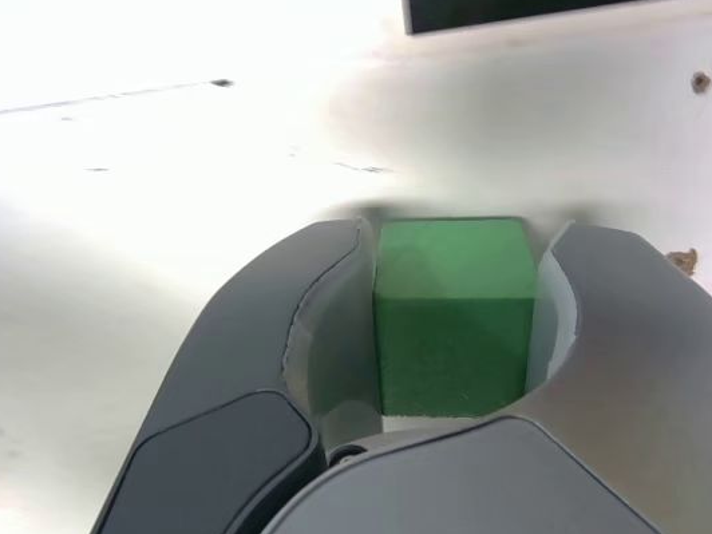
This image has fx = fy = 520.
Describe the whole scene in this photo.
A gray gripper has its two jaws on either side of a green cube, above a white surface with some scuffs and marks. Part of a dark object is visible at the top edge, and a couple of small brownish spots are on the right.
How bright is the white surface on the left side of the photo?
Very bright, washed out in places
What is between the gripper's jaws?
A green cube
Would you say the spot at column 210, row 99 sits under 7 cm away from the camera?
No
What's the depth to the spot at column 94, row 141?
Roughly 16.2 cm
